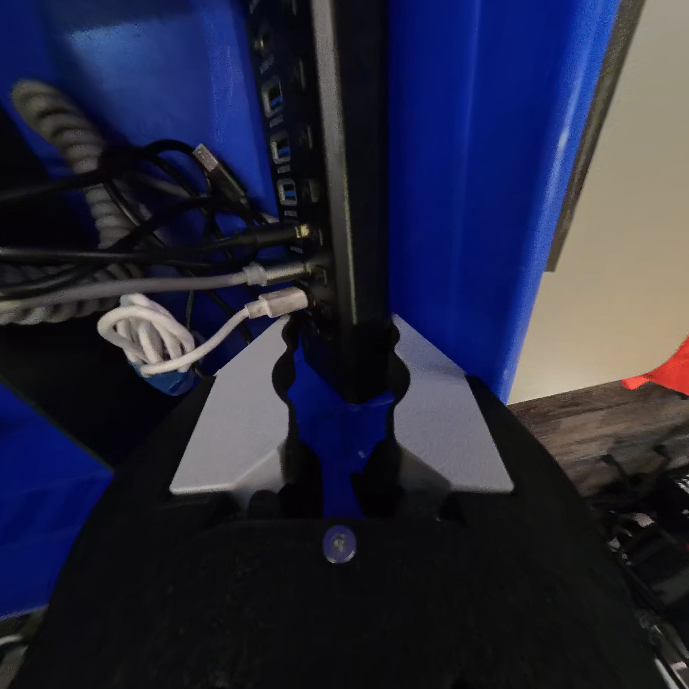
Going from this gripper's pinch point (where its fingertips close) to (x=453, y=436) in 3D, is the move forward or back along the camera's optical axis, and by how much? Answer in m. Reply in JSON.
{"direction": "back", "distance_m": 0.079}

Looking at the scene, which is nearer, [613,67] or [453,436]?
[453,436]

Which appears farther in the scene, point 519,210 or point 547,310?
point 547,310

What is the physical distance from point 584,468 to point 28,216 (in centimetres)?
272.3

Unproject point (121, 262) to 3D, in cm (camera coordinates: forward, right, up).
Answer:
(8.7, -6.7, 2.5)

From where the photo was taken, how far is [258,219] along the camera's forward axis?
0.432ft

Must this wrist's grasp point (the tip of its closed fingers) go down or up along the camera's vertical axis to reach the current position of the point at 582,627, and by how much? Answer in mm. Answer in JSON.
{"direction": "down", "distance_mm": 55}

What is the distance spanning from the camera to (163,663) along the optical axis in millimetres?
38

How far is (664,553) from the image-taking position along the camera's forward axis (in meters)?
1.629

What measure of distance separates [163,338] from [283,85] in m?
0.093

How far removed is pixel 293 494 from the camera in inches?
4.70

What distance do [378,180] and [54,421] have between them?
5.16 inches

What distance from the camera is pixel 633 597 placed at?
1896 millimetres

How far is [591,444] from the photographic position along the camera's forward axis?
1785mm

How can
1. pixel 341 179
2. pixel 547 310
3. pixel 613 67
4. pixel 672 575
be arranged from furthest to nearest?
pixel 672 575, pixel 547 310, pixel 613 67, pixel 341 179

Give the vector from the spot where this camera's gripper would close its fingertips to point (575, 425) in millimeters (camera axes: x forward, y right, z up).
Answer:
(1470, 1299, -471)

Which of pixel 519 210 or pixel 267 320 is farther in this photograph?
pixel 267 320

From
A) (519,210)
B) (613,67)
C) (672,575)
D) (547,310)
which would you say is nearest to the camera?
(519,210)

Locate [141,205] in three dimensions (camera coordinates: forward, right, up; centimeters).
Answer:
(11.2, -7.9, 5.4)

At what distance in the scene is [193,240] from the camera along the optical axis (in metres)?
0.137

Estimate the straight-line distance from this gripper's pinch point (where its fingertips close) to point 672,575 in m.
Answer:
2.679

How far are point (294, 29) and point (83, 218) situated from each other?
0.377ft

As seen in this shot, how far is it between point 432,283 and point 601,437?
2.320 m

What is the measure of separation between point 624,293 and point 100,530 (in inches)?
12.05

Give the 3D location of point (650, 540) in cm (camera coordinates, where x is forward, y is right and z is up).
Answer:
(169.0, 179.1, -114.9)

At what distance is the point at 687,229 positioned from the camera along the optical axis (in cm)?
18.9

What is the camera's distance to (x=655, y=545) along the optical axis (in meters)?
1.663
